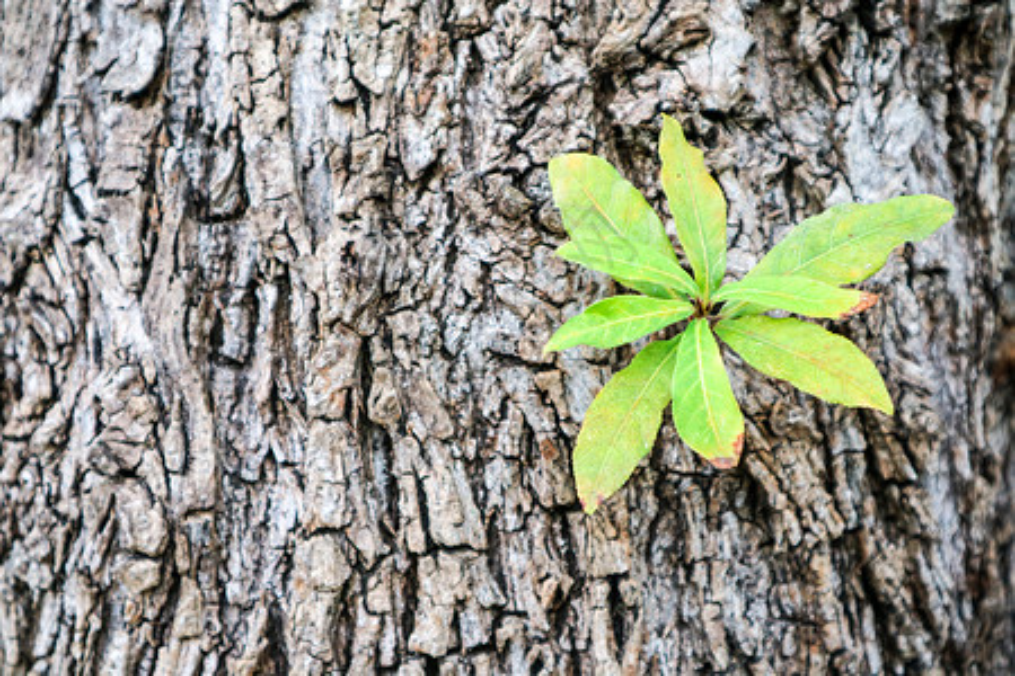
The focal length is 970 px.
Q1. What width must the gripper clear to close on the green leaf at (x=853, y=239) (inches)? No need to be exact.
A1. ~1 in

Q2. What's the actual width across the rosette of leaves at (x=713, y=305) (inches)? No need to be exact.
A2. ~6 in

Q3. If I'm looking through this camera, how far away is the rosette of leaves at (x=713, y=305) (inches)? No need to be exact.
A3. ~14 in

